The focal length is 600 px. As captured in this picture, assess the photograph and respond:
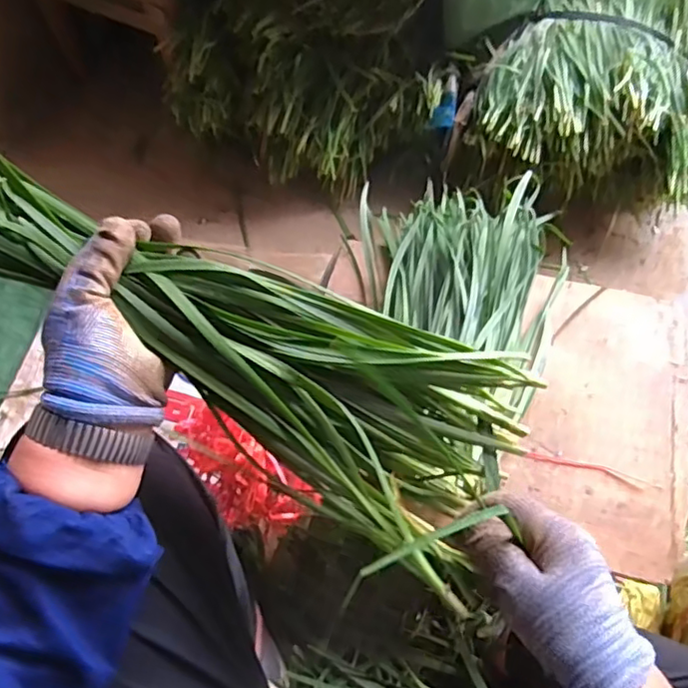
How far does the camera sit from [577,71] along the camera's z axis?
1.030 m

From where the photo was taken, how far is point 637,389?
2.301 feet

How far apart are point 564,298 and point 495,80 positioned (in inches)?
18.55

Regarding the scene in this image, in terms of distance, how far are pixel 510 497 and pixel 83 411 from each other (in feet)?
0.868

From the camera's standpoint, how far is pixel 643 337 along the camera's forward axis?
740mm

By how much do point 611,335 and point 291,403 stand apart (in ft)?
1.660

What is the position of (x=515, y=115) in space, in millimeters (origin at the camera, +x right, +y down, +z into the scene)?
(271, -355, 1024)

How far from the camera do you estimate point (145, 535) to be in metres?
0.361

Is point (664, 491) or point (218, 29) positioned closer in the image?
point (664, 491)

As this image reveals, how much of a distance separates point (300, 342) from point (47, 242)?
0.163 meters

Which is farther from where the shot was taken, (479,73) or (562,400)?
(479,73)

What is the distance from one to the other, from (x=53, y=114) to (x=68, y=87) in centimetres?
6.4

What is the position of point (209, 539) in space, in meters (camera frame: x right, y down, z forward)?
(-0.111, 0.162, 0.474)

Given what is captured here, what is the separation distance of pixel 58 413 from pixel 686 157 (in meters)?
1.054

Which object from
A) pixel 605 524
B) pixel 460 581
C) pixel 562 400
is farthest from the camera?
pixel 562 400

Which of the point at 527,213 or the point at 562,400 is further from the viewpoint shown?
the point at 527,213

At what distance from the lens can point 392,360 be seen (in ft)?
1.259

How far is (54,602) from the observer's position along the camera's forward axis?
321 mm

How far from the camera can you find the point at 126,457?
366 mm

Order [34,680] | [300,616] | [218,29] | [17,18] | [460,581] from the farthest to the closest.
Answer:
[17,18], [218,29], [300,616], [460,581], [34,680]

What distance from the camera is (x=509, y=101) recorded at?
1036mm

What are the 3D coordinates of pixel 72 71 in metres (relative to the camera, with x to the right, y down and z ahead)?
(-0.568, -0.556, 1.323)

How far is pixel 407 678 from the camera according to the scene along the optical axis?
70.8cm
